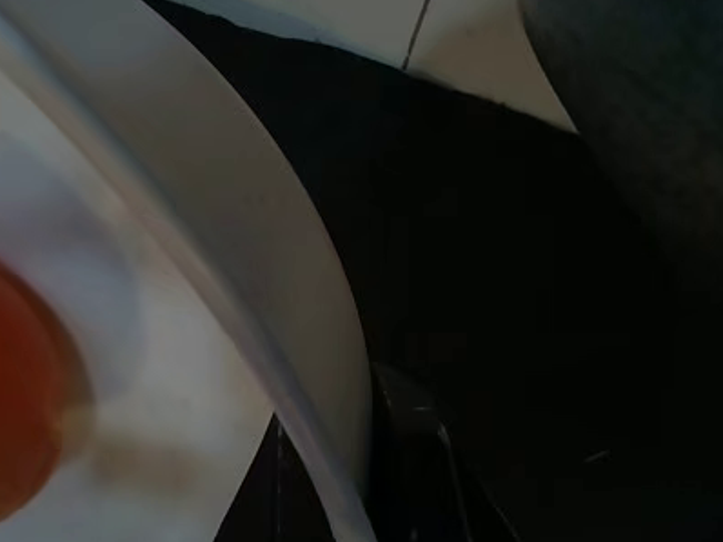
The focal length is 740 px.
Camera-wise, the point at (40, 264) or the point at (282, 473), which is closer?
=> The point at (282, 473).
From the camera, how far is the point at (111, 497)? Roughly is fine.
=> 0.15m.
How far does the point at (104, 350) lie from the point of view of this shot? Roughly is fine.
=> 0.13m.
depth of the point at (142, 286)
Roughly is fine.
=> 0.12m.
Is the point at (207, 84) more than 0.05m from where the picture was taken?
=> Yes.
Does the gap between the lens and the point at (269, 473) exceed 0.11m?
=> No.
